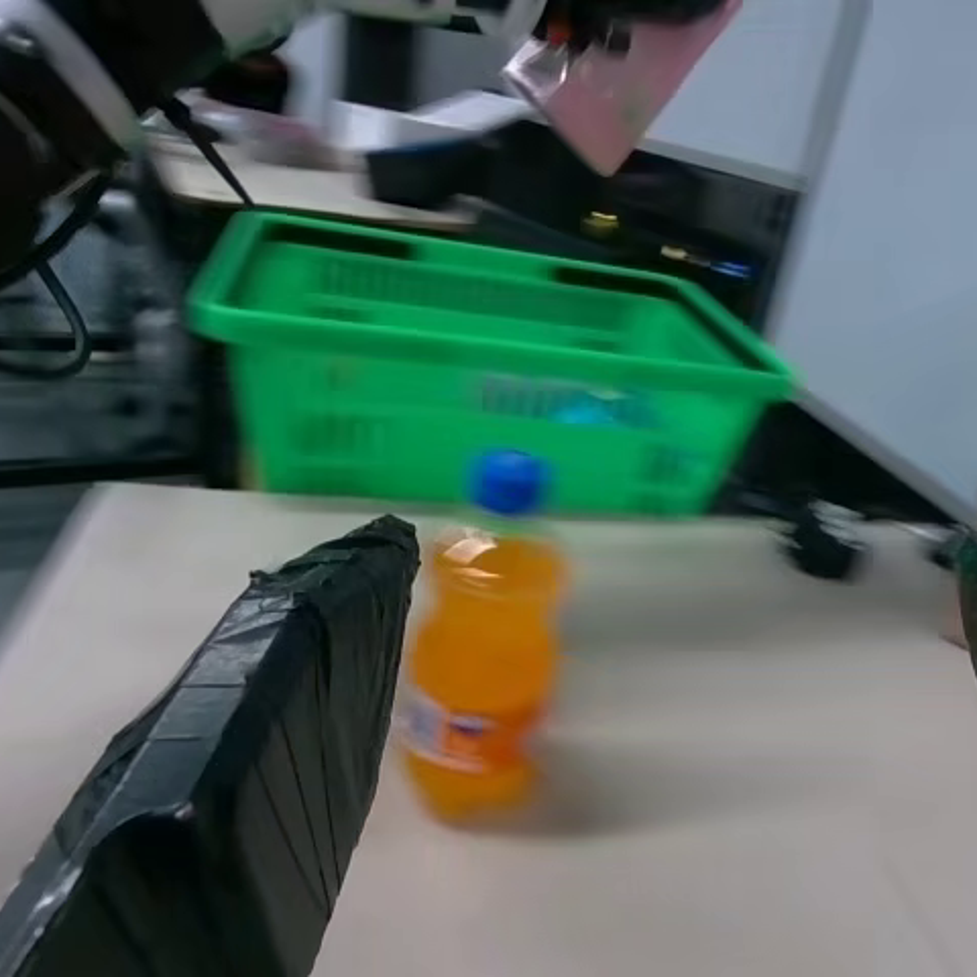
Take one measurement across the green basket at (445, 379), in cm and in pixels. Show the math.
Real size ~ 34.5 cm
Edges: (229, 345), (750, 427)
Size in pixels = sqrt((750 - 229)**2 + (427 - 345)**2) = 527 px
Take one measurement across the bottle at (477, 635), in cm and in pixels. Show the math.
Real size ~ 5.0 cm
Edges: (424, 625), (556, 650)
Size in pixels = sqrt((556 - 424)**2 + (650 - 625)**2) = 134 px
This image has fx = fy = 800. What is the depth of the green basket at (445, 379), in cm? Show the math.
Distance from the camera = focal length * real size / size in pixels = 800 * 34.5 / 527 = 52.4 cm
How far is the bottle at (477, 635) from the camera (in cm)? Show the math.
Distance from the camera = focal length * real size / size in pixels = 800 * 5.0 / 134 = 29.9 cm
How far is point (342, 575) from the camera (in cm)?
8.3
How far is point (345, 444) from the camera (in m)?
0.52
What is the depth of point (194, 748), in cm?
6.0
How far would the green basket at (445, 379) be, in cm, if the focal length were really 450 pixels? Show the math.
Distance from the camera = focal length * real size / size in pixels = 450 * 34.5 / 527 = 29.5 cm
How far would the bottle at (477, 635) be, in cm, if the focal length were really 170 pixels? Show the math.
Distance from the camera = focal length * real size / size in pixels = 170 * 5.0 / 134 = 6.3 cm
